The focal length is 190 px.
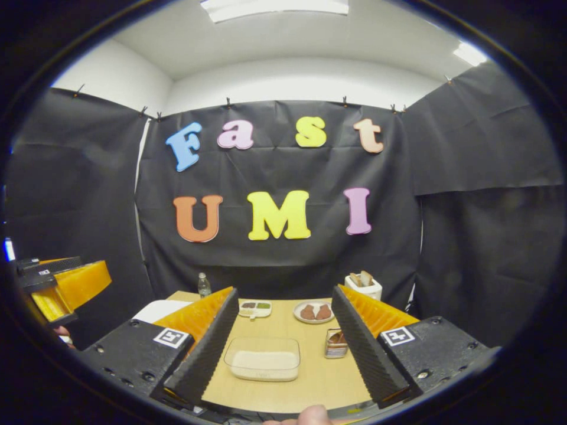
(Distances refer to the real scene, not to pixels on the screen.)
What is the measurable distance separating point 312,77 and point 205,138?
115.7 centimetres

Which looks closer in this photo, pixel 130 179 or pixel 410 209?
pixel 130 179

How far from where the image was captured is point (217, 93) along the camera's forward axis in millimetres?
1210

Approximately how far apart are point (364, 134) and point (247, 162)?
857 millimetres

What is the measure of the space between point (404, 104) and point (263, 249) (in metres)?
1.923

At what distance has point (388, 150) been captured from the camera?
115.7 cm

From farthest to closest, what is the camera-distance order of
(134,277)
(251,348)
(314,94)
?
(314,94), (134,277), (251,348)

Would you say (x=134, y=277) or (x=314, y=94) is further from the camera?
(x=314, y=94)

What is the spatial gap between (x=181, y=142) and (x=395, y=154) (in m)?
1.501

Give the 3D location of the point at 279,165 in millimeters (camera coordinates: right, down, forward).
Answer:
(-23, -325, 1137)

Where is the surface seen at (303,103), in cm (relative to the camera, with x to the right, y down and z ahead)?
(15.0, -92.8, 120.3)

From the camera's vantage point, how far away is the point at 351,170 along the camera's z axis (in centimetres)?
114.7

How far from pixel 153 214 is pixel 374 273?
143.9 centimetres

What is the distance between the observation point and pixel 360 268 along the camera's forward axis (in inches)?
42.21

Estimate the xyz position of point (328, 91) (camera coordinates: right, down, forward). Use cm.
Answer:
(38.5, -116.2, 127.8)

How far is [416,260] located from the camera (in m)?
1.043

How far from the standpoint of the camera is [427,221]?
100.7cm

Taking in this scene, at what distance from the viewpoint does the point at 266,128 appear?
45.35 inches

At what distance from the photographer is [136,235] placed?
912 millimetres

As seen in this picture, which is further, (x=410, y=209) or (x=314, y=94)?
(x=314, y=94)

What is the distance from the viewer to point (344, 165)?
1.145 m

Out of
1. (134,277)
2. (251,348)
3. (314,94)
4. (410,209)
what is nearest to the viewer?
(251,348)

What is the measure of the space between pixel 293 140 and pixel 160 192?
92.1cm
